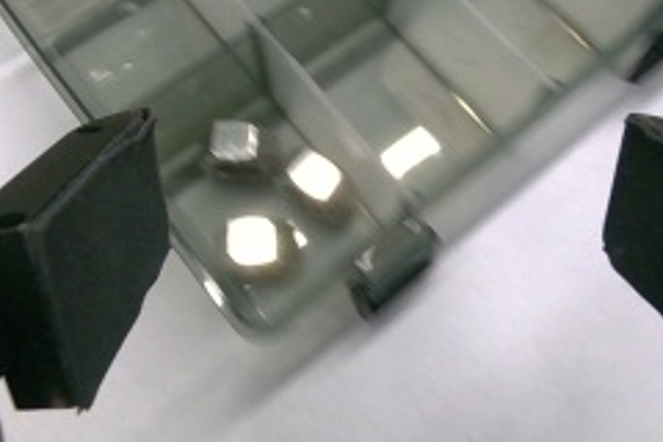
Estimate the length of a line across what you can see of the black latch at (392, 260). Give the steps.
True span ≈ 2.6 cm
Endpoints: (354, 299), (427, 227)
Apparent span = √((427 − 354)² + (299 − 227)²) = 103 px
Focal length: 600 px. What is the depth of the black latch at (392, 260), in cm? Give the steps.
Distance from the camera = focal length × true span / apparent span = 600 × 2.6 / 103 = 15.1 cm
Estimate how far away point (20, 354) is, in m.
0.073
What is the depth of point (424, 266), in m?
0.171
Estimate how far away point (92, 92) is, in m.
0.194
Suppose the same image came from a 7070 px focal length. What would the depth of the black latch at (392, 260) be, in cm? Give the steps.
Distance from the camera = focal length × true span / apparent span = 7070 × 2.6 / 103 = 178.5 cm
